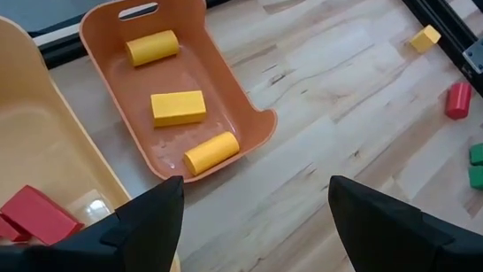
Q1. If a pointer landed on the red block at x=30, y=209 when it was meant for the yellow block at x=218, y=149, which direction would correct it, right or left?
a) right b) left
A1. a

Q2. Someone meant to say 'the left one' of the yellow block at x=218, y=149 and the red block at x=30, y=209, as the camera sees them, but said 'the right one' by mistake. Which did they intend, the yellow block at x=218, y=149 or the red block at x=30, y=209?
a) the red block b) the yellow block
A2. a

